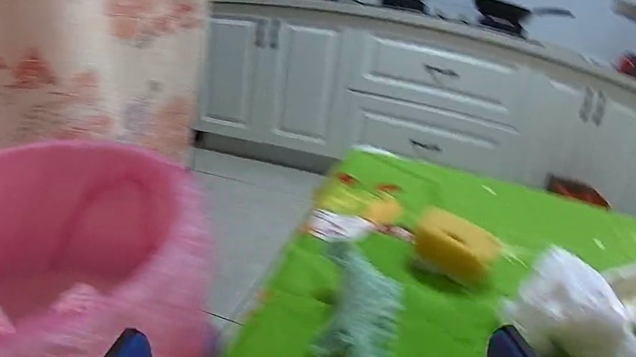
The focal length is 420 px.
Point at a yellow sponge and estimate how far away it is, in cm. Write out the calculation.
Location: (449, 243)
Opposite edges: (415, 229), (492, 264)
Span in the image = √((492 - 415)² + (264 - 229)²) = 85 px
Physical span ≈ 6.4 cm
Distance = focal length × physical span / span in the image = 420 × 6.4 / 85 = 31.6 cm
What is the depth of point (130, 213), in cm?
29.5
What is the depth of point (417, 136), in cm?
170.7
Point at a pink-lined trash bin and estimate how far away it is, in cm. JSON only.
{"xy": [23, 224], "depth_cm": 28.6}
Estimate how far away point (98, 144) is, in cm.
28.6
